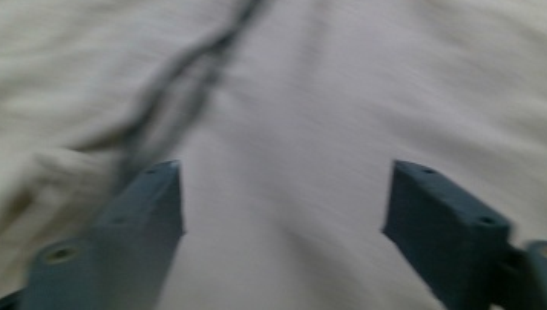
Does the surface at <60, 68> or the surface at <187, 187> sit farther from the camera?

the surface at <60, 68>

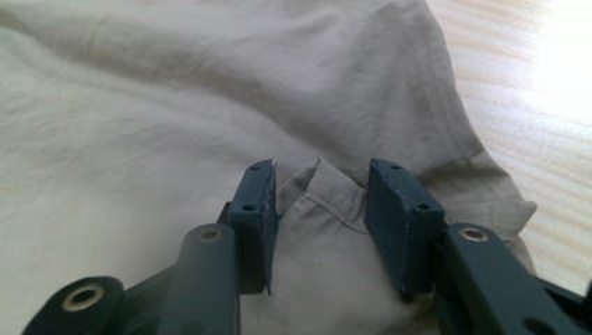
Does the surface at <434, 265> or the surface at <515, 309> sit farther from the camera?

the surface at <434, 265>

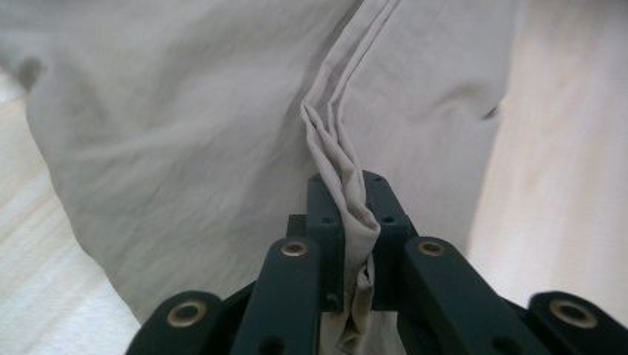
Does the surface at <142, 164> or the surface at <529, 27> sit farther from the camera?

the surface at <529, 27>

